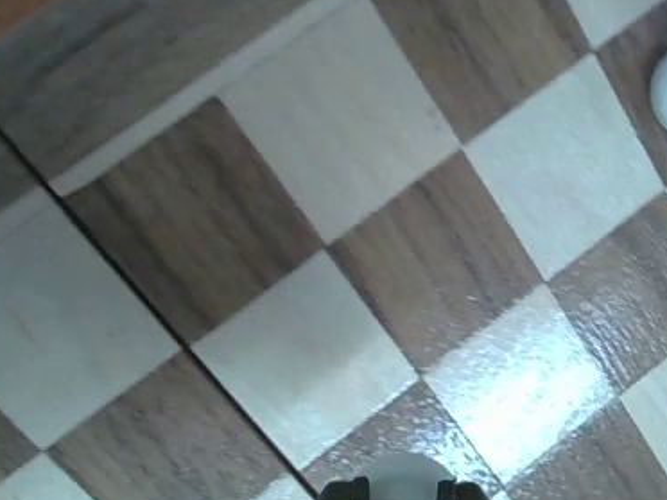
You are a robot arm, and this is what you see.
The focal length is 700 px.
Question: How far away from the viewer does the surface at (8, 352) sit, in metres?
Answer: I'd estimate 0.116 metres.

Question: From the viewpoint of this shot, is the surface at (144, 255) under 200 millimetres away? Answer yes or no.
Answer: yes

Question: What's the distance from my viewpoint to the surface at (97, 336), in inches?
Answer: Close to 4.6 inches.

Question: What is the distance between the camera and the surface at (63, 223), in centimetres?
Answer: Close to 11.4 centimetres.

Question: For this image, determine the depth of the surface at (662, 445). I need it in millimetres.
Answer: The camera is 141 millimetres from the surface at (662, 445).

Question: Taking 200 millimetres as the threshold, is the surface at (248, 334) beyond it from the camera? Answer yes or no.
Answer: no

